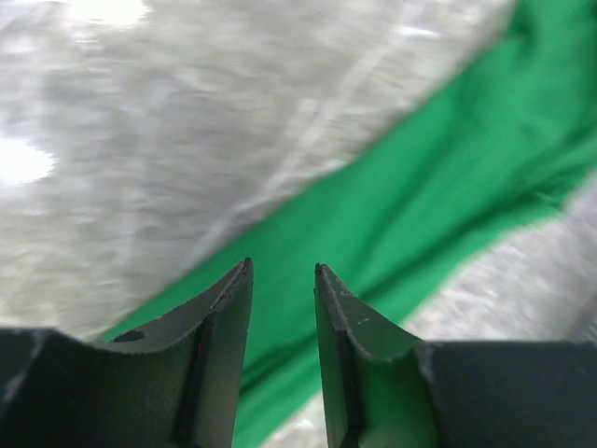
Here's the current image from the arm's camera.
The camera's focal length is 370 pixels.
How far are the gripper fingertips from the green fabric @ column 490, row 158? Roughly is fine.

213 mm

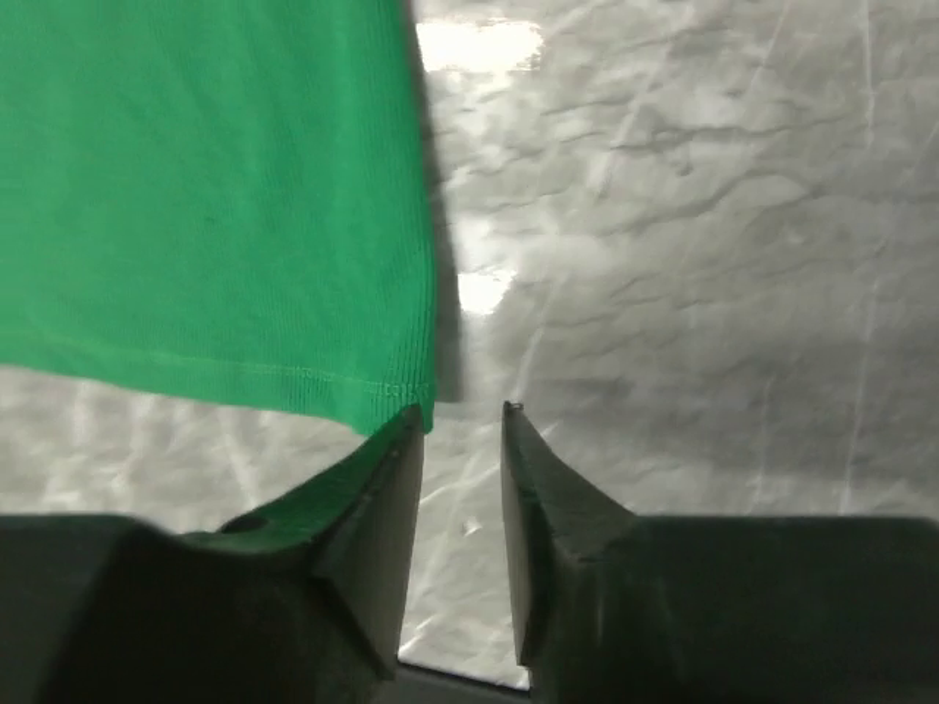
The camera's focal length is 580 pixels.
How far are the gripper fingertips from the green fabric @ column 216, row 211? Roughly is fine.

108 mm

